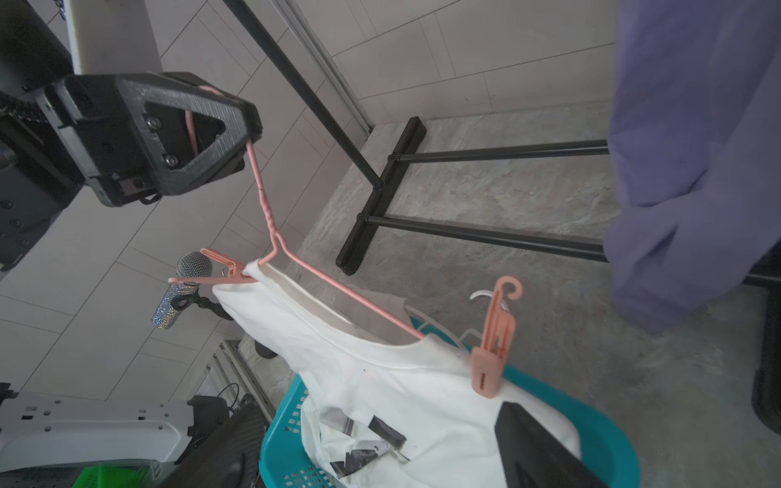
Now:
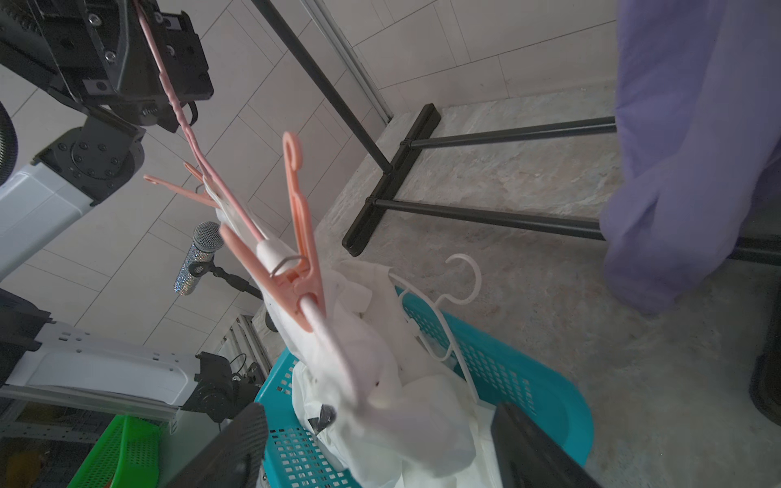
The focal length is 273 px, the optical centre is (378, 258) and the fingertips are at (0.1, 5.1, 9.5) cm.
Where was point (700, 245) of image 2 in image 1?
[714, 280]
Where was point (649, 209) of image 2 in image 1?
[662, 243]
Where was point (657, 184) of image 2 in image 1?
[672, 221]
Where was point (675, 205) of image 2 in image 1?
[693, 245]
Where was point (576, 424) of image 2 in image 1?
[621, 463]
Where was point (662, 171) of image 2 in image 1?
[677, 209]
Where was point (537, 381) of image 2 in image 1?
[574, 418]
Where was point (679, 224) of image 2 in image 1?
[695, 260]
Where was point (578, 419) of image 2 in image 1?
[623, 458]
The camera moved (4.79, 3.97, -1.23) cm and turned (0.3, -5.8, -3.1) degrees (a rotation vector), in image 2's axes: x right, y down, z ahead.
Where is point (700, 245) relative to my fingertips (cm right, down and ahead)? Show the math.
Same point in image 1: (714, 280)
Lens distortion: small
Without the rotation = (714, 280) rotated by (-0.3, 5.8, 3.1) degrees = (792, 306)
Disparity in x = 792 - 700 = 92 px
Pixels from centre = 792 - 378 = 414 px
Depth = (focal length × move right - pixels from centre × move ahead) / disparity = (273 × 4.79 - 414 × (-1.23)) / 92 = (1307.67 - (-509.22)) / 92 = 1816.89 / 92 = 19.7 cm
Right of the camera = (x - centre x) × depth / focal length = (700 - 378) × 19.7 / 273 = 23.2 cm
Down from the camera = (y - centre y) × depth / focal length = (245 - 258) × 19.7 / 273 = -0.9 cm
From the fingertips = (right, down, depth) - fingertips = (23.2, -0.9, 19.7) - (0.1, 5.1, 9.5) = (23.1, -6.0, 10.2) cm
If I closed now, would that point be between the fingertips? no
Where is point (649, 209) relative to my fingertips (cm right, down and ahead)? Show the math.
Same point in image 1: (662, 243)
Lens distortion: small
Without the rotation = (662, 243) rotated by (-0.3, 5.8, 3.1) degrees = (727, 261)
Disparity in x = 727 - 649 = 78 px
Pixels from centre = 727 - 378 = 349 px
Depth = (focal length × move right - pixels from centre × move ahead) / disparity = (273 × 4.79 - 349 × (-1.23)) / 78 = (1307.67 - (-429.27)) / 78 = 1736.94 / 78 = 22.3 cm
Right of the camera ≈ 22.2 cm
Down from the camera ≈ -3.8 cm
From the fingertips = (right, down, depth) - fingertips = (22.2, -3.8, 22.3) - (0.1, 5.1, 9.5) = (22.1, -8.9, 12.8) cm
If I closed now, would that point be between the fingertips? no
